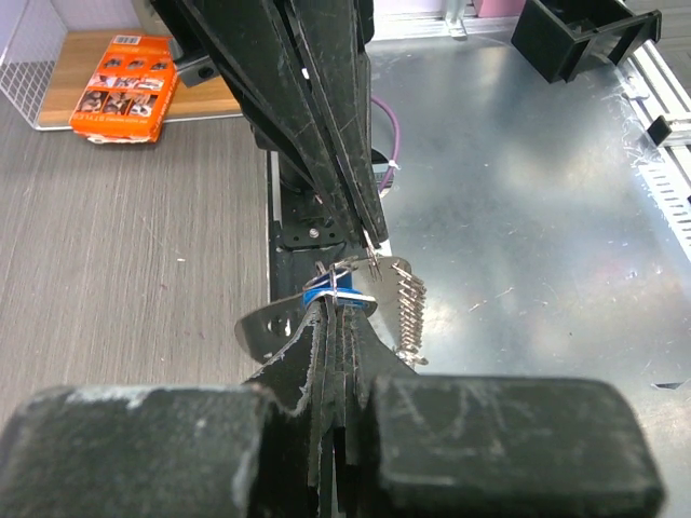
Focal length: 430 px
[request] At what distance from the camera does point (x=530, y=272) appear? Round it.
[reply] Roughly 46 centimeters.
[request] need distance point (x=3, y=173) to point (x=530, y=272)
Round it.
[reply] roughly 64 centimeters
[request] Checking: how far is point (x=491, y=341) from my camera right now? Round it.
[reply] It's about 43 centimeters away.
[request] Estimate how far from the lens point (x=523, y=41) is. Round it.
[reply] 61 centimeters, roughly.
